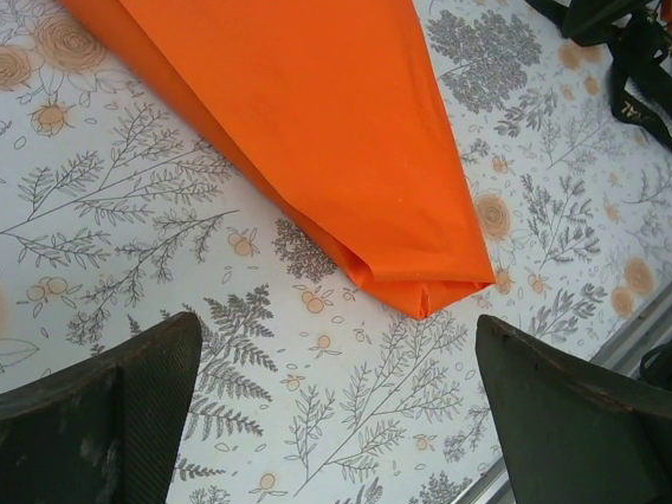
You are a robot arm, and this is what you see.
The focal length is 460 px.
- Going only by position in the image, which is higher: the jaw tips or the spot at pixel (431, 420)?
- The jaw tips
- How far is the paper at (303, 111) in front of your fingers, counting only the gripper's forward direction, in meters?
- 0.186 meters
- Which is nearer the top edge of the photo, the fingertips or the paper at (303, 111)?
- The paper at (303, 111)
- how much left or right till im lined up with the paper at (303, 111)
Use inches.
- Left: 0.9 inches
